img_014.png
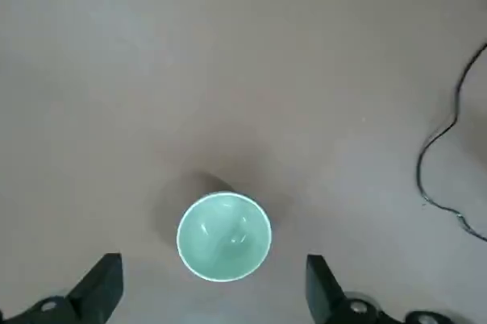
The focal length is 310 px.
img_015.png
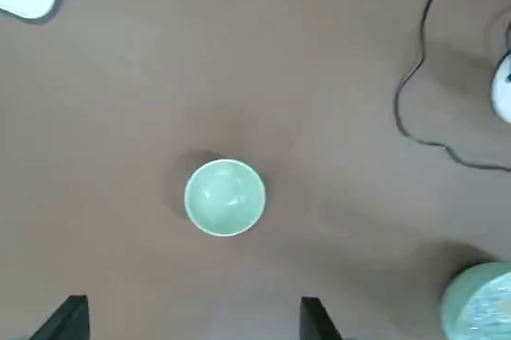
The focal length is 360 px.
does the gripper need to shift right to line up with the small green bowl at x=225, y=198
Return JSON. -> {"answer": true}
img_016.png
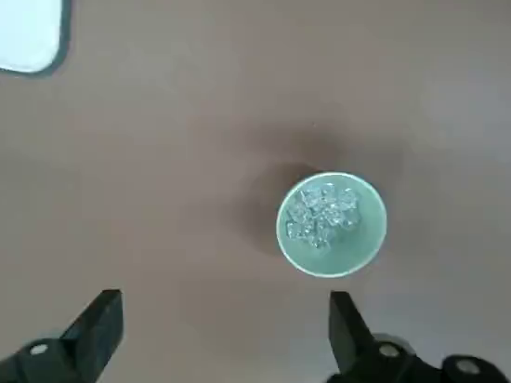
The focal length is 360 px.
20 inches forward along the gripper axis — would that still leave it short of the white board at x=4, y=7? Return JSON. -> {"answer": false}
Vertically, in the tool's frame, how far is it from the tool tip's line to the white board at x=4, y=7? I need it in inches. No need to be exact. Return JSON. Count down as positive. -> {"down_in": -8}
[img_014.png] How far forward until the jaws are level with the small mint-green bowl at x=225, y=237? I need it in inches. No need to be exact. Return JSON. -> {"answer_in": 11}
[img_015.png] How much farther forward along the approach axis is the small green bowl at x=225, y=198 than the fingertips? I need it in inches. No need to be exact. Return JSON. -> {"answer_in": 17}
